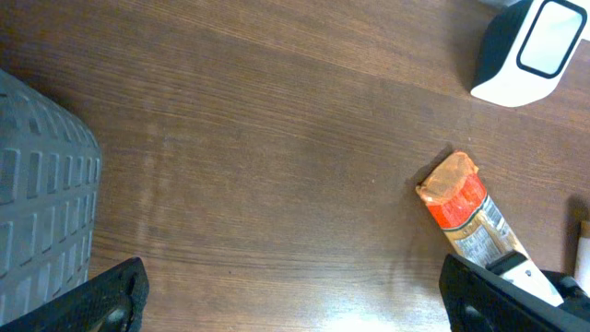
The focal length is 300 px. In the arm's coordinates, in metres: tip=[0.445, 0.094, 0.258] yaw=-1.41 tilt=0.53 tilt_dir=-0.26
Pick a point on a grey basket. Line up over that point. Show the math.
Grey basket: pixel (50, 151)
Spot straight below the gripper: (242, 198)
Offset right in the image ≈ -0.131 m
Offset up in the image ≈ 0.043 m
Image right, in the arm's axes = (cos(yaw), sin(yaw)) = (cos(-1.41), sin(-1.41)) = (0.160, -0.987)
Image up, in the arm's axes = (-sin(yaw), cos(yaw)) = (0.987, 0.160)
Move = offset right * image right + offset up * image up = -0.131 * (0.160, -0.987) + 0.043 * (0.987, 0.160) = (0.021, 0.136) m
Goal = tip + move = (0.445, 0.094) + (0.021, 0.136) = (0.466, 0.230) m
Distance to move = sqrt(0.021^2 + 0.136^2) = 0.138 m
Lined up before the move (within 0.02 m)? 0.138 >= 0.02, so no
